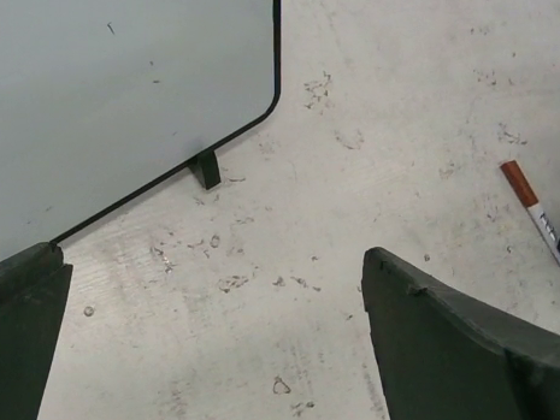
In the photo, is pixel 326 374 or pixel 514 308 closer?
pixel 326 374

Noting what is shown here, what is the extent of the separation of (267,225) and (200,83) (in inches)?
4.83

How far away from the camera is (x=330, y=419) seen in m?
0.375

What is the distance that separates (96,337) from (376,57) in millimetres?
319

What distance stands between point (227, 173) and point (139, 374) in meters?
0.155

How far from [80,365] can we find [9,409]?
245 mm

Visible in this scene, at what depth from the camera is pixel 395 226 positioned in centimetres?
42.3

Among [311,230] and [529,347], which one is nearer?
[529,347]

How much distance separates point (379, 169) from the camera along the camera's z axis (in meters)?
0.430

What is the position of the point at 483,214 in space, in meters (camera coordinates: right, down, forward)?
(0.167, 0.004, 0.450)

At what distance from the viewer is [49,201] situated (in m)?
0.299

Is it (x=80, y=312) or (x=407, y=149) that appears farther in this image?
(x=407, y=149)

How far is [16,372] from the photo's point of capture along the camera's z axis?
110mm

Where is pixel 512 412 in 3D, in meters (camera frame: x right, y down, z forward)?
(0.030, 0.026, 0.072)

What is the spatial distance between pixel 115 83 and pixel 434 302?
227 millimetres

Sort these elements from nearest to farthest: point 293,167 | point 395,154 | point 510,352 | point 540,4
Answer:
point 510,352 < point 293,167 < point 395,154 < point 540,4

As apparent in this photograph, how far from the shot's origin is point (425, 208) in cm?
43.5

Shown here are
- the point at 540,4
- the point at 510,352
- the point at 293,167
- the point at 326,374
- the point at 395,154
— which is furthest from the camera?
the point at 540,4

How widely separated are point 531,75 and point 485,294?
0.702ft

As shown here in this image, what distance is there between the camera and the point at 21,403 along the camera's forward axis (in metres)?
0.112

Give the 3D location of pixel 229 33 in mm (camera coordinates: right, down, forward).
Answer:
(-30, -105, 305)

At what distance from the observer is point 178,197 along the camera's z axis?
376 mm

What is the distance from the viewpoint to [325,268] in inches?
15.67
